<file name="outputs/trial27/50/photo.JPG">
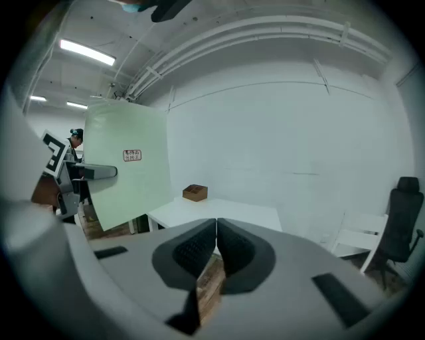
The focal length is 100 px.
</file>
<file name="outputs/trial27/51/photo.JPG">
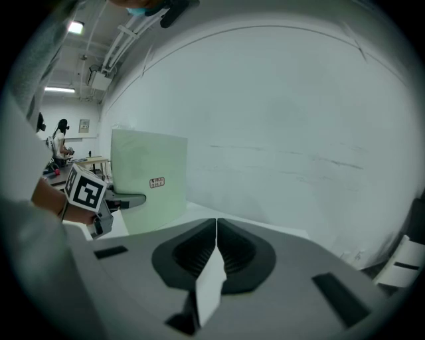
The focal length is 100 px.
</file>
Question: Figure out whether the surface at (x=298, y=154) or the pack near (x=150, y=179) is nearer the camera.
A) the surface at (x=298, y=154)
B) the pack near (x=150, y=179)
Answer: B

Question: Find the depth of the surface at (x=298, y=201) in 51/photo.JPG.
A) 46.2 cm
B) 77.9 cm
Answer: A

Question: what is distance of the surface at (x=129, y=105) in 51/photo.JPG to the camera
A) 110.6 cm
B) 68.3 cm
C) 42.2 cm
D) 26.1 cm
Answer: A

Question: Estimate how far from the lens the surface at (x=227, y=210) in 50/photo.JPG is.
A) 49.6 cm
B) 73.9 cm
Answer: B

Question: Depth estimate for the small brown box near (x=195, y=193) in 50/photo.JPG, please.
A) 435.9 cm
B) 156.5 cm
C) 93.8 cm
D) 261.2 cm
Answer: C

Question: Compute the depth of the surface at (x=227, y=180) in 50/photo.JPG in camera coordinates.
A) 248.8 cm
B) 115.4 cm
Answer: B

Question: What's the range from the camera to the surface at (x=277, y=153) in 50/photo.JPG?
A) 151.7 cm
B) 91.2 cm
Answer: B

